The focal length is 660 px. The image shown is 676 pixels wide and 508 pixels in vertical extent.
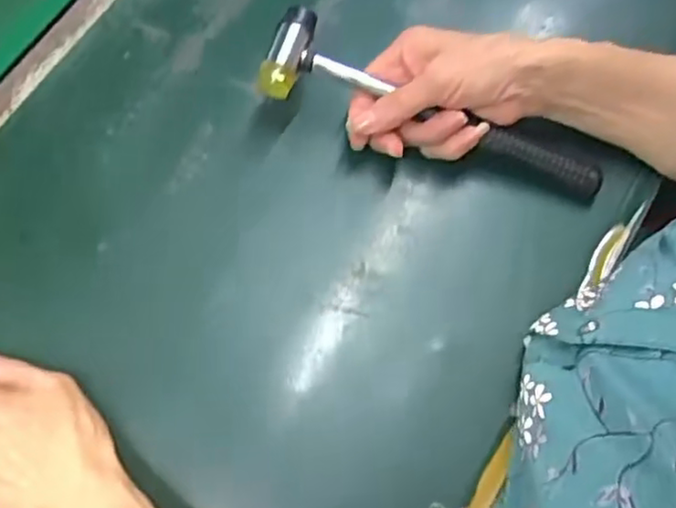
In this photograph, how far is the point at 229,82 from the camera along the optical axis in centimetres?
48.4

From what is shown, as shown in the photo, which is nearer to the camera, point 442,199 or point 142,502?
point 142,502

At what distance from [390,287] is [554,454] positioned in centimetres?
17.0

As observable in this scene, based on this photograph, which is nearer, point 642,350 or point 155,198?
point 642,350

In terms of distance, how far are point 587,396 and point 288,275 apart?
0.701 ft

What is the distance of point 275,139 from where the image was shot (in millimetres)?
462

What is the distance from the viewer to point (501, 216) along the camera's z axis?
456 mm

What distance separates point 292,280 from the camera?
1.512 ft

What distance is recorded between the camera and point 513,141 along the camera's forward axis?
443 millimetres

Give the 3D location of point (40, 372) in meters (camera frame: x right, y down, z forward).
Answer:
(-0.174, 0.069, 0.386)

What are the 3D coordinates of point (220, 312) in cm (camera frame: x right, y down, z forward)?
(-8.1, 4.0, 45.5)

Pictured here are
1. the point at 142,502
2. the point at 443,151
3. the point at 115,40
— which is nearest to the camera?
the point at 142,502

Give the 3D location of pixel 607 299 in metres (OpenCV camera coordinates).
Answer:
(0.150, 0.025, 0.369)

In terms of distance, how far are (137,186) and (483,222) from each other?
237 millimetres

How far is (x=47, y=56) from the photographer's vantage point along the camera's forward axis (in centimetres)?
48.8

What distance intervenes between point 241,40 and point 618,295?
1.059 feet

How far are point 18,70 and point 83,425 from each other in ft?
0.90

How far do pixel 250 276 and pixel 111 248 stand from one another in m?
0.09

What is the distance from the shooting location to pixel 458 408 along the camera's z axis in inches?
17.95

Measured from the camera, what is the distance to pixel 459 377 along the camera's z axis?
460 millimetres

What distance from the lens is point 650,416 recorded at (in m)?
0.28

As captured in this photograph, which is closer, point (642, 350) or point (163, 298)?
point (642, 350)

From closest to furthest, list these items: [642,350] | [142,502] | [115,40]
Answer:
[642,350] < [142,502] < [115,40]
